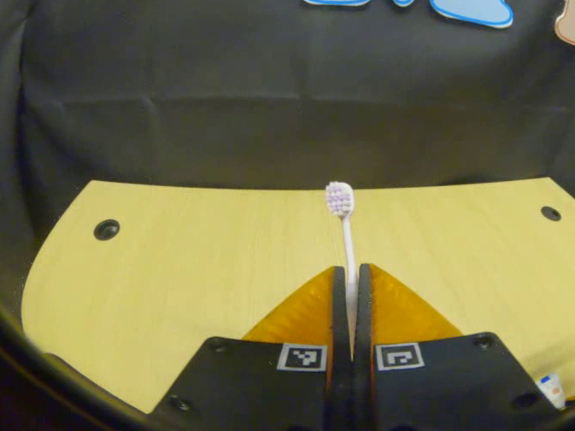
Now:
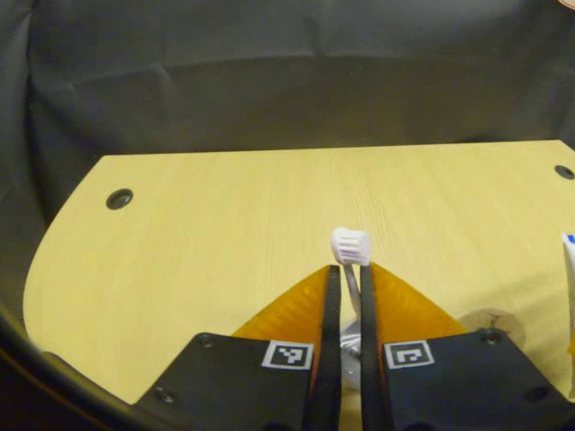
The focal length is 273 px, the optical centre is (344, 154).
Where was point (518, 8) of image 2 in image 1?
[515, 48]
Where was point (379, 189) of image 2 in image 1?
[361, 236]
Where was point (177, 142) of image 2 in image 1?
[163, 173]
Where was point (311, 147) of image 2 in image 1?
[296, 186]
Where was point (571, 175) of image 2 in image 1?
[557, 216]
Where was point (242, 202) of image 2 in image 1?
[225, 244]
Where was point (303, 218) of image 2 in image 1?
[285, 264]
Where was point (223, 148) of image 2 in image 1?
[209, 183]
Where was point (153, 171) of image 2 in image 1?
[139, 204]
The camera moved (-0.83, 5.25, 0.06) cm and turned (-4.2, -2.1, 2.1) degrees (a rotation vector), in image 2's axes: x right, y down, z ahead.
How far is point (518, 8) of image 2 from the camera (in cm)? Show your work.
In image 1: (515, 48)
Lens distortion: too large to triangulate
Depth by eye ~ 42.1 cm
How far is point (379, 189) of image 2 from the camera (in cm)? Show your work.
In image 1: (361, 236)
Lens distortion: too large to triangulate
Depth by eye ~ 43.1 cm
